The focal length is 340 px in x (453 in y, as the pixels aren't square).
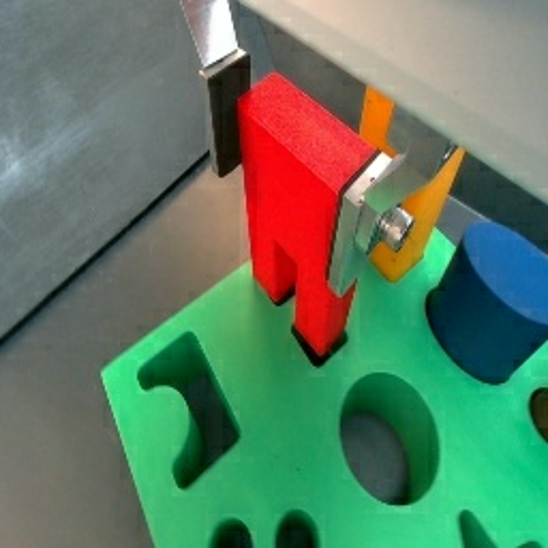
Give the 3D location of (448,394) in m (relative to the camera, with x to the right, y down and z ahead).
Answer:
(0.101, 0.051, 0.186)

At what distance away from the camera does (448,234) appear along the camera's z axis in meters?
0.300

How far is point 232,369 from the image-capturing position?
0.197m

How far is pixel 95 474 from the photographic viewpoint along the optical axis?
8.63 inches

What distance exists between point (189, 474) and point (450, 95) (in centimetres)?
18.9

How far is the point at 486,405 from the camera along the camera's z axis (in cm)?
18.2

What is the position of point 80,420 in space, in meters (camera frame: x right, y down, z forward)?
(-0.133, 0.078, 0.235)

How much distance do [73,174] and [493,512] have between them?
1.124ft

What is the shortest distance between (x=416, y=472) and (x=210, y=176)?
0.265 metres

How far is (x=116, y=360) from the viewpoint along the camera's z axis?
0.201 m

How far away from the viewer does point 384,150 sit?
18.3cm

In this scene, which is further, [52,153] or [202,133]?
[202,133]

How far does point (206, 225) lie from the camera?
0.314 metres

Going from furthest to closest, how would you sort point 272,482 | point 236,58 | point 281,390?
point 281,390, point 272,482, point 236,58

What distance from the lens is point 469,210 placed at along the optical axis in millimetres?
313

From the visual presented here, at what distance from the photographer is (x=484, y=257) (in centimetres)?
16.7

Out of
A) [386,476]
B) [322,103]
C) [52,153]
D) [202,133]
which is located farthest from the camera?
[322,103]

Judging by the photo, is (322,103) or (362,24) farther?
(322,103)

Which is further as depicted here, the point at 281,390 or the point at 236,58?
the point at 281,390

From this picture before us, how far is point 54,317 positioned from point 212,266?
5.26 inches

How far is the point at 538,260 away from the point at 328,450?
0.128 metres

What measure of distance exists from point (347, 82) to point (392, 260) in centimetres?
20.7

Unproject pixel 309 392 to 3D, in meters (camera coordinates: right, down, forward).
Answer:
(0.024, 0.051, 0.189)
